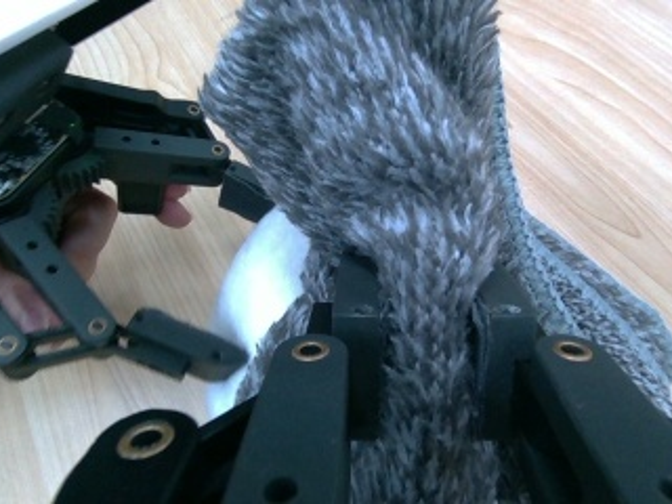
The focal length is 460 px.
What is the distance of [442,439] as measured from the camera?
76 millimetres

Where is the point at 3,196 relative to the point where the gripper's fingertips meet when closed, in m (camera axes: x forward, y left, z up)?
(0.041, 0.123, 0.024)

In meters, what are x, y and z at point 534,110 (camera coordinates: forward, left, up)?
(0.274, -0.124, 0.089)

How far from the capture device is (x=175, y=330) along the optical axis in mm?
152

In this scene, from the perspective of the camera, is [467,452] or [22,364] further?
[22,364]

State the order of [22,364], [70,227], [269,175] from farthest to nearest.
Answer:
[70,227] → [22,364] → [269,175]

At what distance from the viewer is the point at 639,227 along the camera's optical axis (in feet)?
0.75

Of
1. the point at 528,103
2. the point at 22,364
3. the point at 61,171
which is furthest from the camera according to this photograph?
the point at 528,103

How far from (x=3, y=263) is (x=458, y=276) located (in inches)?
6.06

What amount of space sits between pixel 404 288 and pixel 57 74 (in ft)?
0.46

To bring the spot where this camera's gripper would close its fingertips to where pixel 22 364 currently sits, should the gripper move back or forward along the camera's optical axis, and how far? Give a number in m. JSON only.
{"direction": "forward", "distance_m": 0.031}

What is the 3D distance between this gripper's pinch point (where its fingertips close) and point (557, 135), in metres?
0.20

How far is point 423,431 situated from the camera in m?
0.08

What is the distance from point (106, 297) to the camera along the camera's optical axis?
0.968 ft

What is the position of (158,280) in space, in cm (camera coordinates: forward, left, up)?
(29.0, 10.8, -1.7)

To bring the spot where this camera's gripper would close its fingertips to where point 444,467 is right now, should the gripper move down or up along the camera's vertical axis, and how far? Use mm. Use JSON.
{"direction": "down", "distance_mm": 30}

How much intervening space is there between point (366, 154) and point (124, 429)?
0.184 feet

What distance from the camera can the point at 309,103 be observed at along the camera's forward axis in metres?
0.09

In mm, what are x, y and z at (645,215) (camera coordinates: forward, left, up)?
(230, -167, 20)

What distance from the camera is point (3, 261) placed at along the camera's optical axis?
0.16 meters

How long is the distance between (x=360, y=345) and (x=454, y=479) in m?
0.03

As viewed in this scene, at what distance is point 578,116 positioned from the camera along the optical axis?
0.27 meters

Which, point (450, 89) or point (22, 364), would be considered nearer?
point (450, 89)

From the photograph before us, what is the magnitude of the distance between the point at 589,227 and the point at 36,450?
325 millimetres

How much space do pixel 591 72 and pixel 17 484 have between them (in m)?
0.41

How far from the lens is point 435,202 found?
8.1 cm
